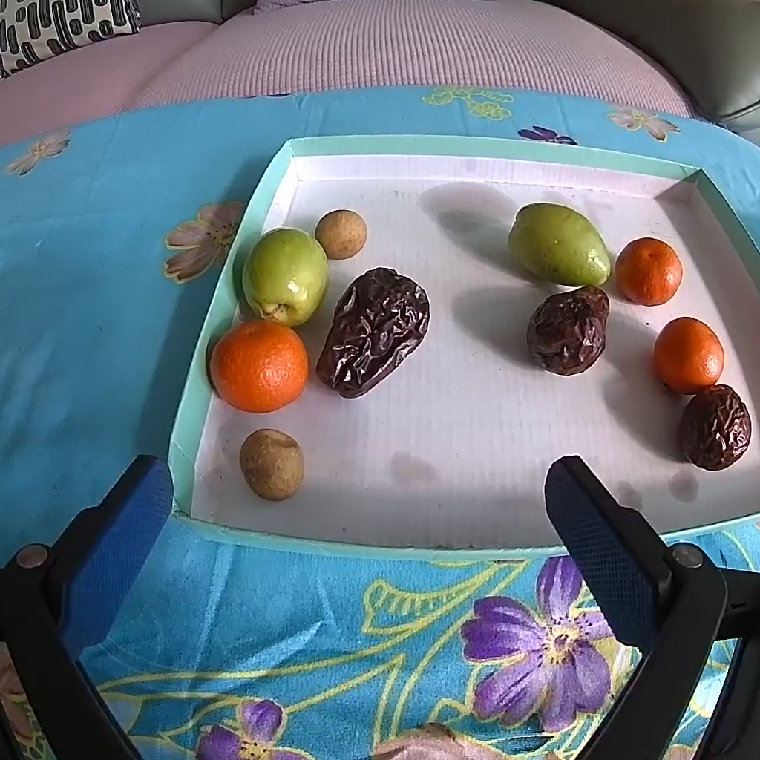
Question: Can I get the width of the big dark date at column 380, row 318? Measure in centimetres.
Answer: about 3.4 cm

Question: Give the depth of the green fruit at column 553, row 240 relative to the camera. Measure in centimetres.
Answer: about 19.5 cm

Question: I'd like the real length of the big dark date at column 380, row 318, please. Measure in centimetres.
Answer: about 5.4 cm

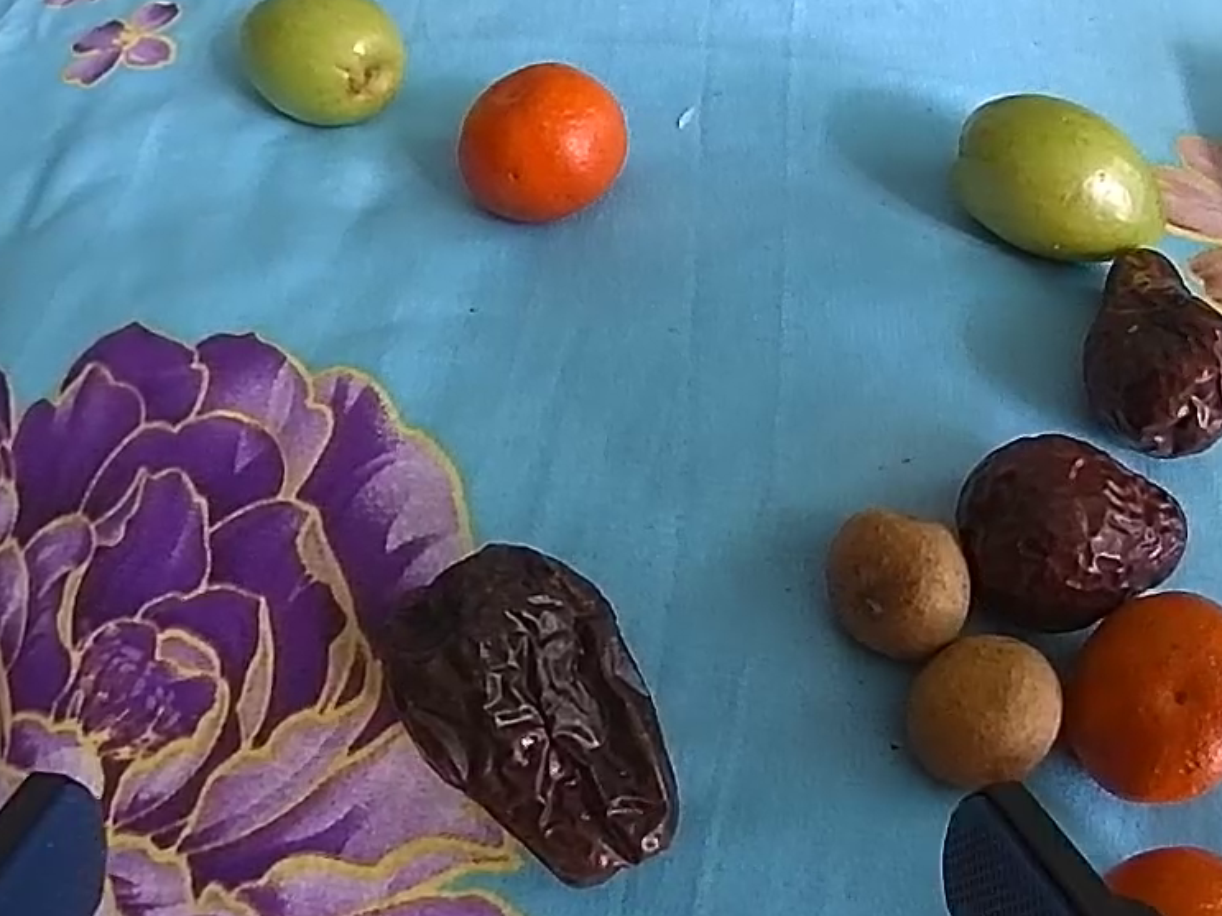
Question: Give the depth of the small green fruit at column 1051, row 176 relative to the camera. Measure in centimetres.
Answer: about 19.0 cm

